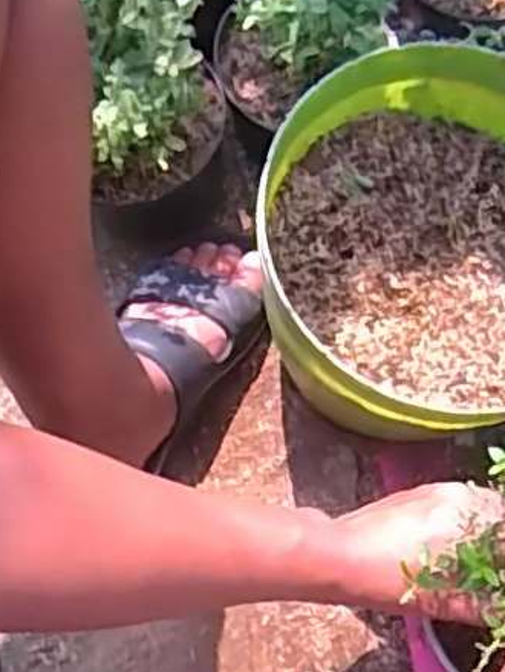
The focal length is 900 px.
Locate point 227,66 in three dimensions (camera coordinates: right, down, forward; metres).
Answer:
(-0.019, -0.225, 0.794)

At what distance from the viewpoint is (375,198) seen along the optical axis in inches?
25.93

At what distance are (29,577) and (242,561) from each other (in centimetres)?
12.1

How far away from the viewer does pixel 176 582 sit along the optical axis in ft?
1.443

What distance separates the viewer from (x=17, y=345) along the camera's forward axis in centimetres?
53.3

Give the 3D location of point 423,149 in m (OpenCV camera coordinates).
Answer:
(0.128, -0.137, 0.677)

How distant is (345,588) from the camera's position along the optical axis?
0.516 metres

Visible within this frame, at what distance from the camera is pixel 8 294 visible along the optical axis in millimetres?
509

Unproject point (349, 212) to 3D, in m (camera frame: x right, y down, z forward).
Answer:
(0.070, -0.086, 0.646)

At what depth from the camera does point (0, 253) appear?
487mm

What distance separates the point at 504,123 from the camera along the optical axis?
0.679m

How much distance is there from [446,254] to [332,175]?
0.354ft

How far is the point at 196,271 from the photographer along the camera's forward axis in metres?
0.752

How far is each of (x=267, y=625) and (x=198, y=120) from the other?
406mm

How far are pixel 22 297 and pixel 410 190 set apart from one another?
0.987 feet

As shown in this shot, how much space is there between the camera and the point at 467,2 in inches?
31.68
